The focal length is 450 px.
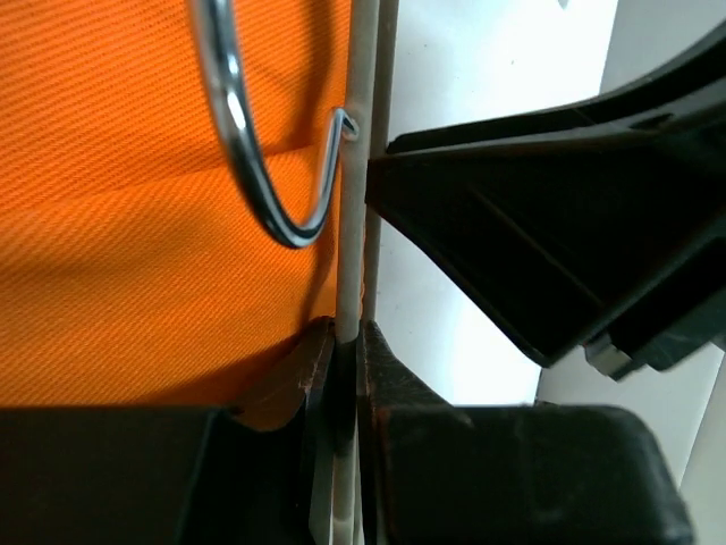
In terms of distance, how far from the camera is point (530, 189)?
0.12 metres

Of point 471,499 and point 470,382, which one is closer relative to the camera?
point 471,499

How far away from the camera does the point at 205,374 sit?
0.11 metres

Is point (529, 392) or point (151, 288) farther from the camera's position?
point (529, 392)

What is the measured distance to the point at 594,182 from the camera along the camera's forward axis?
107 millimetres

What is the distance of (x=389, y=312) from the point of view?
21.5 centimetres

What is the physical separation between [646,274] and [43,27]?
133 millimetres

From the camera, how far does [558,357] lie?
121 mm

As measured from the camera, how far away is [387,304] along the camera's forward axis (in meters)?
0.21

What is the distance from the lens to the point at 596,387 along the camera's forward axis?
0.50 m

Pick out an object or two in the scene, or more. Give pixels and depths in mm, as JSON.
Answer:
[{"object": "hook", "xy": [259, 186], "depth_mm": 75}]

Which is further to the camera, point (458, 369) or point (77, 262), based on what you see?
point (458, 369)

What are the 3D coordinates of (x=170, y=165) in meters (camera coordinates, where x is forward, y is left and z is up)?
(0.094, 0.042, 0.024)

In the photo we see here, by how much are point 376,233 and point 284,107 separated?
0.05m

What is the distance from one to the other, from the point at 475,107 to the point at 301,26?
0.463 ft

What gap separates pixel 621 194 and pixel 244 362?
10.2 cm

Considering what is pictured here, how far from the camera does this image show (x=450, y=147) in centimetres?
12.4

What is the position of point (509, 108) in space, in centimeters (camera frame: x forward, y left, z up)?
(26.3, -8.6, 10.2)
